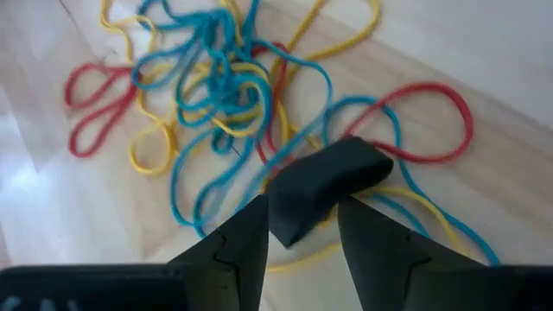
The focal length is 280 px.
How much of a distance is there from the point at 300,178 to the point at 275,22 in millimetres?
100

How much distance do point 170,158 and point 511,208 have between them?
0.154 metres

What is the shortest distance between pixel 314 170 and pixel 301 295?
51 mm

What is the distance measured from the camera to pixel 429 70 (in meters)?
0.117

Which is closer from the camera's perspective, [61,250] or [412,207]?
[412,207]

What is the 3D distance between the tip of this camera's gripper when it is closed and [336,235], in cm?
1.8

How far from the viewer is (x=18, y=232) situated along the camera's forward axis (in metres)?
0.192

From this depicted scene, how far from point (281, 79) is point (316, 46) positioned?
25 mm

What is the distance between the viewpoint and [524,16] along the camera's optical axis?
0.357 ft

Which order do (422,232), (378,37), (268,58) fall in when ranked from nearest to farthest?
1. (422,232)
2. (378,37)
3. (268,58)

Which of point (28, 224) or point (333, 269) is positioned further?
point (28, 224)

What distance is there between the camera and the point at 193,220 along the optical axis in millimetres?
139

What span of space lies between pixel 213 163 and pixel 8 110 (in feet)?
0.767

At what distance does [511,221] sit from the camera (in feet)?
0.306

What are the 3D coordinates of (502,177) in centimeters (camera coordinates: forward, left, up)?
(9.7, -7.9, -0.7)

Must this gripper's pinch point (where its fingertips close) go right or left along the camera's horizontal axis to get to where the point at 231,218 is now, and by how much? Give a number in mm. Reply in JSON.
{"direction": "left", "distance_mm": 24}

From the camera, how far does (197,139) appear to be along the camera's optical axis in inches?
5.96

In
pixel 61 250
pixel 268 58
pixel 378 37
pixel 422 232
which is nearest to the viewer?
pixel 422 232

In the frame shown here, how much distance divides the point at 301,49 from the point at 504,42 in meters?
0.086

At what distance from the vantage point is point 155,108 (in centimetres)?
17.4

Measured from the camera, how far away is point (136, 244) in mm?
151

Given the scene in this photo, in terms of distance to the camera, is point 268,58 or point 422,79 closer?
point 422,79

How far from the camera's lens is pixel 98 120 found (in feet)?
0.633

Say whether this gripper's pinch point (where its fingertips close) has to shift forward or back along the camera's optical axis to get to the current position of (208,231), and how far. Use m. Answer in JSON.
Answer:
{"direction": "forward", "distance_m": 0.026}

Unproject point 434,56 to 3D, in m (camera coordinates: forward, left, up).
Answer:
(0.118, -0.066, 0.043)

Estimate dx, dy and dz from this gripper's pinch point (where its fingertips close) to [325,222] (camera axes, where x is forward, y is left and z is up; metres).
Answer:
(0.006, -0.009, -0.008)

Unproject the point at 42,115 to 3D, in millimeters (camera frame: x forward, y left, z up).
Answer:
(222, 190, 34)
